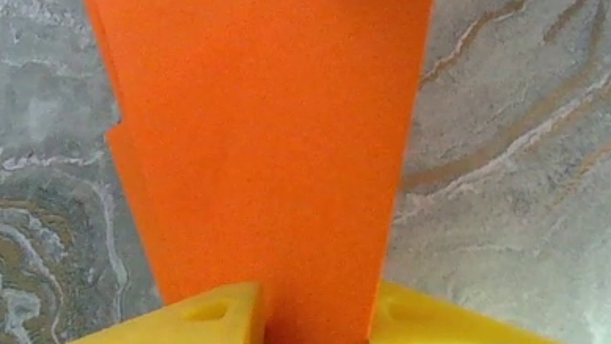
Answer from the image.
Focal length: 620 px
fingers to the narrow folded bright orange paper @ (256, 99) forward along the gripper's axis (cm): 1.3
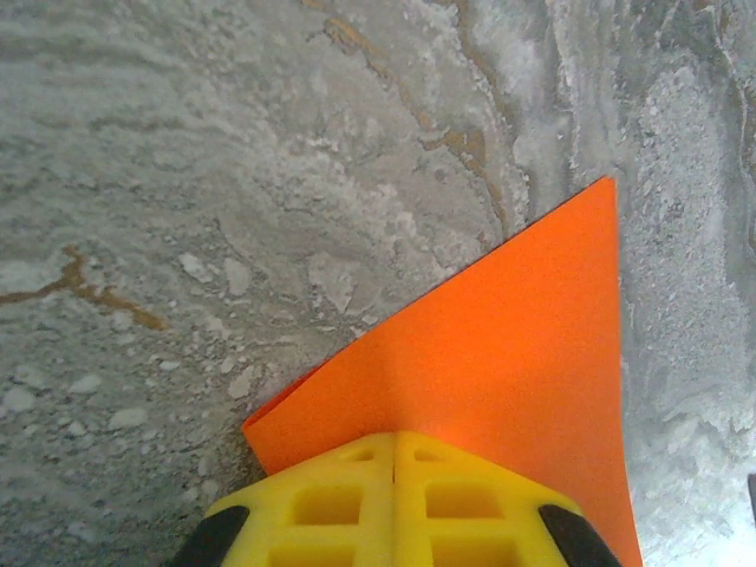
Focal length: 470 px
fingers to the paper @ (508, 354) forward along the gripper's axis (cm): 1.9
